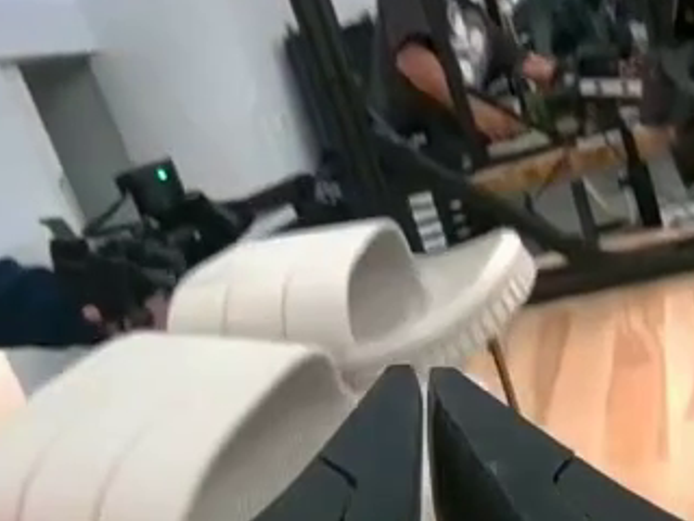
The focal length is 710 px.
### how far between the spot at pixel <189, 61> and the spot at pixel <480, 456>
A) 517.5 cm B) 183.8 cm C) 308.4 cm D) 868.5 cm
A)

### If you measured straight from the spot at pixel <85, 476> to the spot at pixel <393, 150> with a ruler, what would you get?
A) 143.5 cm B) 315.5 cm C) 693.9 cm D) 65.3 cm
D)

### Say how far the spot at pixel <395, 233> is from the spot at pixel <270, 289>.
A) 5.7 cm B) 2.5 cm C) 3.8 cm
A)

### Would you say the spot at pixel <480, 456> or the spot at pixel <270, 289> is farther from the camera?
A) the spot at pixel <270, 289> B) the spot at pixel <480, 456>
A)

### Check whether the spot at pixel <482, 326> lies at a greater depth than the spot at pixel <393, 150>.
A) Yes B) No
B)

